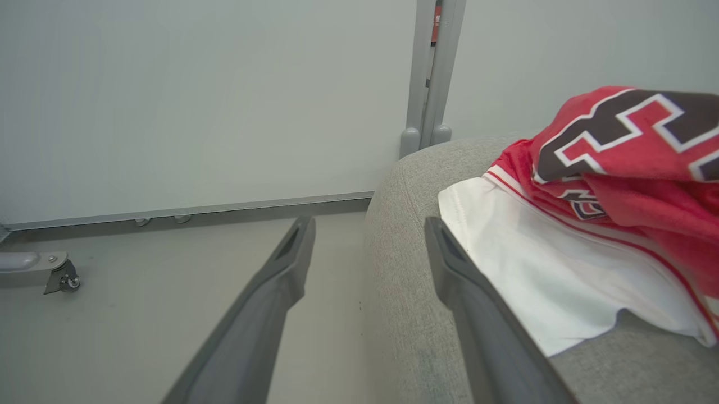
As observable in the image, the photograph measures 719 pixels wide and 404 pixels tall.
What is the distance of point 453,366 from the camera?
0.158 metres

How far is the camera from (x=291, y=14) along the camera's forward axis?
16.43 inches

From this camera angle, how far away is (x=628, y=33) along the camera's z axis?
48.4cm

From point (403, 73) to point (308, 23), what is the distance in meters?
0.177

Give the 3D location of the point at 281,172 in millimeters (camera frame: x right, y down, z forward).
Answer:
(-162, -57, 571)

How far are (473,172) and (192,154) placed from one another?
508 millimetres

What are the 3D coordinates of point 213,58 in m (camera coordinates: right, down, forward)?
(-0.235, -0.227, 0.436)

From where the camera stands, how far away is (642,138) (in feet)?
0.393

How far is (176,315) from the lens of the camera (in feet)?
1.616

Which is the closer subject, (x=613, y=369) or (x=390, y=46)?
(x=613, y=369)

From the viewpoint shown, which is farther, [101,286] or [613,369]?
[101,286]

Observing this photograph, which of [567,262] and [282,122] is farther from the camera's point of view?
[282,122]

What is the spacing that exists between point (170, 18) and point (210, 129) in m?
0.176

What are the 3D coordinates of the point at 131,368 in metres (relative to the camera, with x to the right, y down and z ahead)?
(-0.365, 0.270, 0.420)

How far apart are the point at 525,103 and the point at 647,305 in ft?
1.683

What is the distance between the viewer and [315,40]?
0.441 m

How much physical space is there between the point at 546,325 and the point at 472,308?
108 millimetres

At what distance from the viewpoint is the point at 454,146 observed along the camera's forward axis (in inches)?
11.78

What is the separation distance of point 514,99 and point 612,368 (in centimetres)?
53.2

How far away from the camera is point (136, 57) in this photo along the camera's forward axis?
417 millimetres

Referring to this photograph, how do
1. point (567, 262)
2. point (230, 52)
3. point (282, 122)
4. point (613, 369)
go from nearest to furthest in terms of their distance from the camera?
point (613, 369) < point (567, 262) < point (230, 52) < point (282, 122)

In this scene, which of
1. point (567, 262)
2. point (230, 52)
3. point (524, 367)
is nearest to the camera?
point (524, 367)

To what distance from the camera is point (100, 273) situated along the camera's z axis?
0.566m
